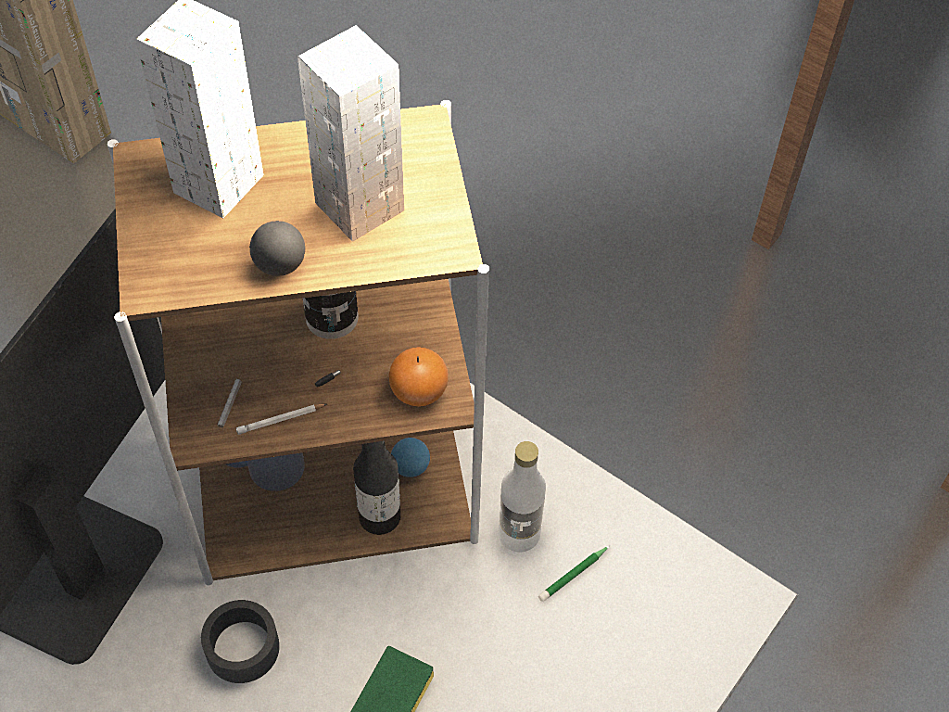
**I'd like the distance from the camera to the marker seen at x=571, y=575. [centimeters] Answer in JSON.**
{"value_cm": 194}

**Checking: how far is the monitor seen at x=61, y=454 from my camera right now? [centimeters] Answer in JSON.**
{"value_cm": 176}

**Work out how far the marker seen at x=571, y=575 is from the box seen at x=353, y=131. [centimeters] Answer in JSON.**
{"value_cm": 83}

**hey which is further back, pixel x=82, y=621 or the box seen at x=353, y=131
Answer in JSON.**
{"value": "pixel x=82, y=621"}

